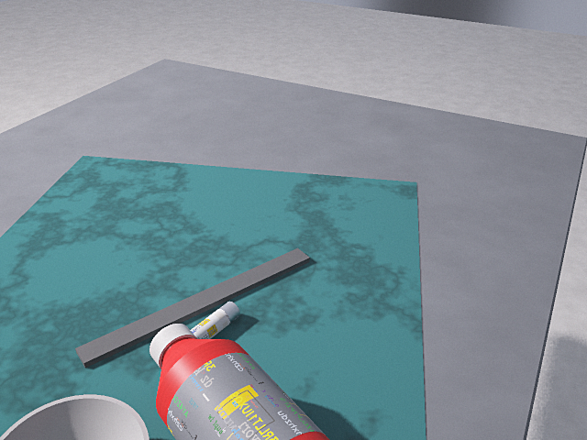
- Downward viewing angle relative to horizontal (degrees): 34
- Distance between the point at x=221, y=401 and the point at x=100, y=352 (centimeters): 14.6
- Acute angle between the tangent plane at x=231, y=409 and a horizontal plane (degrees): 15
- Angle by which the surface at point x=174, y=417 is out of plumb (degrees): 21
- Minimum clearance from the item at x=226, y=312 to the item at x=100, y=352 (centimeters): 1.1
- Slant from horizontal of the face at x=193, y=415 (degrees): 48
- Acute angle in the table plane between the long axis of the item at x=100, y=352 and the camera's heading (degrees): 53
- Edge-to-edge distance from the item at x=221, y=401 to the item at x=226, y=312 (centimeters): 1.5
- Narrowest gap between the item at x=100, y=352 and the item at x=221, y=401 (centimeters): 4.6
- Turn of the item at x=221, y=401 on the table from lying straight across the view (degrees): 52
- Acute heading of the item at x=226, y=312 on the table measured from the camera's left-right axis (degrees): 51
